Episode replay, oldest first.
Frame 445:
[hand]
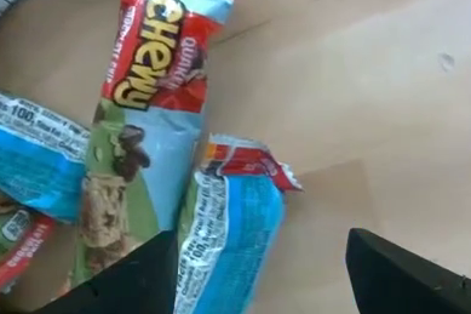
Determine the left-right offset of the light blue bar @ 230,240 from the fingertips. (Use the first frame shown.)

left: 1.2 centimetres

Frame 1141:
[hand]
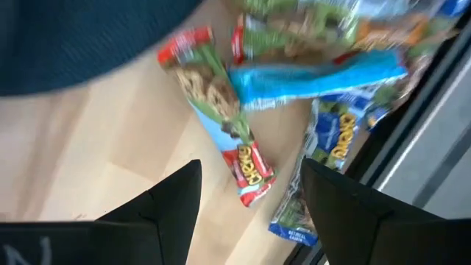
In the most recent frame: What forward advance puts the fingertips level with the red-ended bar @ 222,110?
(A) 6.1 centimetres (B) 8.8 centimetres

A

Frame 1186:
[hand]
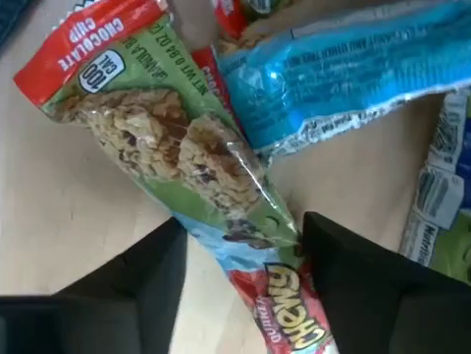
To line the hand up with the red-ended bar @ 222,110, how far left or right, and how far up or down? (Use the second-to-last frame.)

left: 1.9 centimetres and up: 1.1 centimetres

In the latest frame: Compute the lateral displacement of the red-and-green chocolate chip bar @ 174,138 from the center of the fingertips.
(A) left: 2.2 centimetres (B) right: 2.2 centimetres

A

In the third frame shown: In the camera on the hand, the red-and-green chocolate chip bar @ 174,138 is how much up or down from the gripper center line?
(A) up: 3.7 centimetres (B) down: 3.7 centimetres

A

